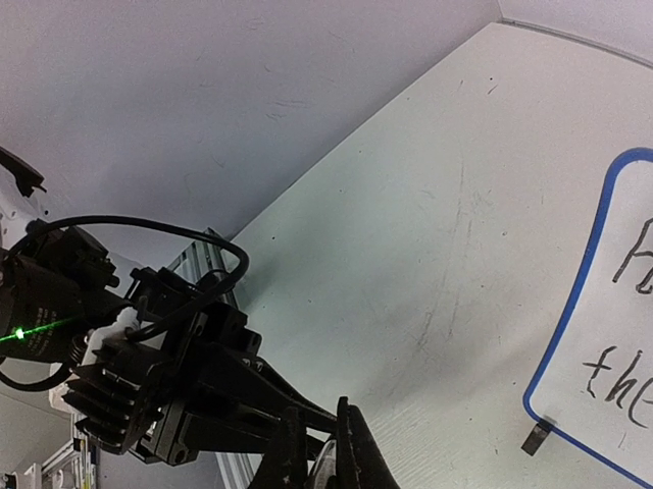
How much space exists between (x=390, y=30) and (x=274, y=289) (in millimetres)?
467

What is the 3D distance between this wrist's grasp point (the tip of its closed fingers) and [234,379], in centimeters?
8.1

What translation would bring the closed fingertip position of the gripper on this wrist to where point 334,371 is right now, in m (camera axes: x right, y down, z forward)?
(0.014, 0.088, 0.278)

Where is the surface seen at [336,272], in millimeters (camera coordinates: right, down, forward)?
(22, 35, 446)

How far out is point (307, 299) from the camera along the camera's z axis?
1.472ft

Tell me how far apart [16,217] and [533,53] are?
72.1 cm

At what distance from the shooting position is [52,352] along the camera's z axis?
0.150 m

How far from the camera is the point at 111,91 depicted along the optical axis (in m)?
0.413

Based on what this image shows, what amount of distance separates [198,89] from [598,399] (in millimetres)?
576

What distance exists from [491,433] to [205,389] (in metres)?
0.242

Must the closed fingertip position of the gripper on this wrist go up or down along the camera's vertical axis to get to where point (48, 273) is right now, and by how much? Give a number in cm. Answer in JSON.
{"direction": "up", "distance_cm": 3.6}

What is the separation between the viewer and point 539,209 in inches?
12.98

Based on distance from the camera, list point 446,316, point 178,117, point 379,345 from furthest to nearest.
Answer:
point 178,117
point 379,345
point 446,316

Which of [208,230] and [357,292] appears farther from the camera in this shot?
[208,230]

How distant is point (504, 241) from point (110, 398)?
0.364 metres

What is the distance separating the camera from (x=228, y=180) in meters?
0.575

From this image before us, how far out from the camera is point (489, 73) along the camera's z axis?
47.7cm

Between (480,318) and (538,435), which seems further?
(480,318)

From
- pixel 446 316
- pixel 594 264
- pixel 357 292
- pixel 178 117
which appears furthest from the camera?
pixel 178 117

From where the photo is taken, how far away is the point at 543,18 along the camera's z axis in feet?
1.544

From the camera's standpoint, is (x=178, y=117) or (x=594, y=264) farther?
(x=178, y=117)

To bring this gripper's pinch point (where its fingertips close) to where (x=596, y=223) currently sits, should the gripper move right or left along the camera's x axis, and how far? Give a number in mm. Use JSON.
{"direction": "right", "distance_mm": 140}

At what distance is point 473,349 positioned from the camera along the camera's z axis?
300mm

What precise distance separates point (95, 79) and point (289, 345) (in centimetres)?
45.8

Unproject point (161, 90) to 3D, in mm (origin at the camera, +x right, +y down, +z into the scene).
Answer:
(-230, -227, 445)

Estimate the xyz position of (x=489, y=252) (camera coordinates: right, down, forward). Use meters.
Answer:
(0.180, 0.007, 0.342)

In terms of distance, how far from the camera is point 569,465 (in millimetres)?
195
